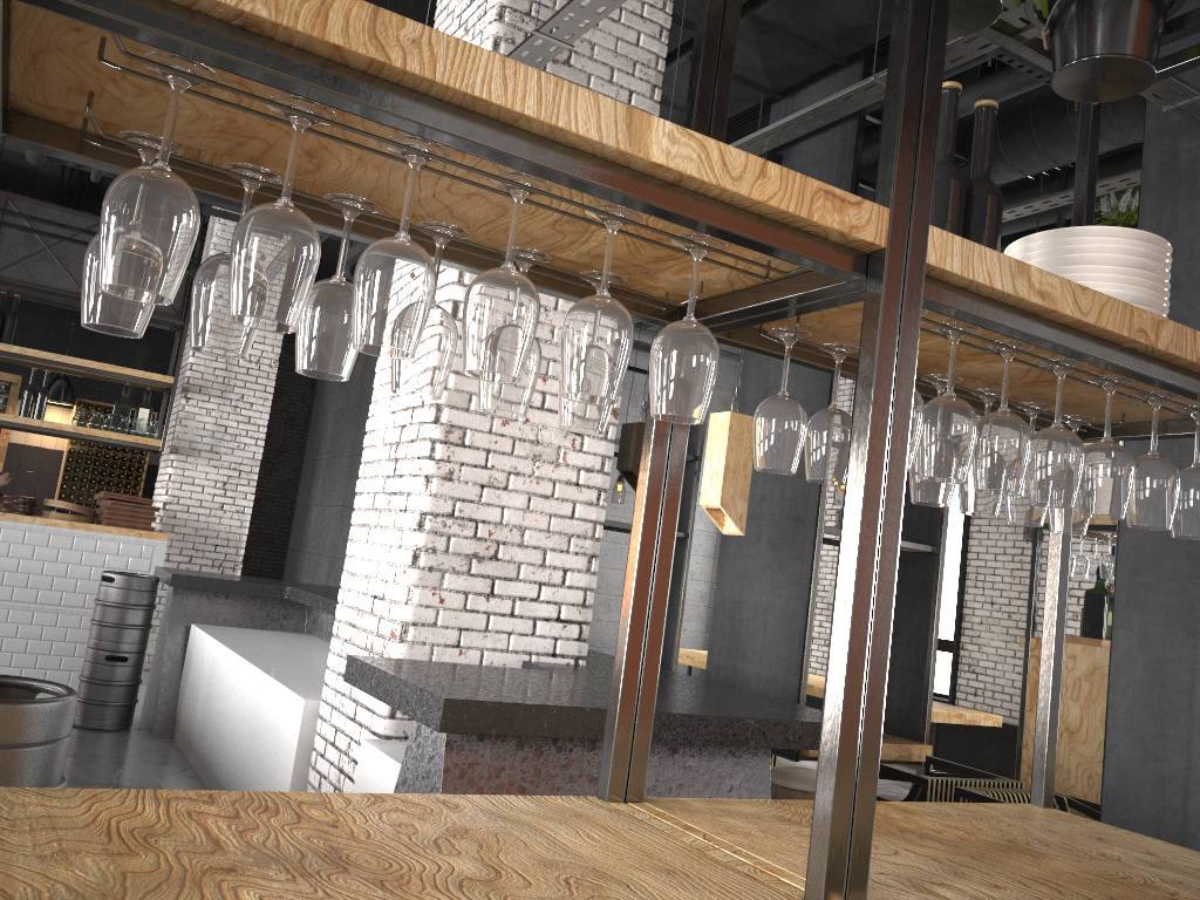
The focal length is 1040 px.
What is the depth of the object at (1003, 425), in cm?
184.5
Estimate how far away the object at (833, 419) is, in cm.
202.6
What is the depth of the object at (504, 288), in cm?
137.4
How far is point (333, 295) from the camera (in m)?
1.50
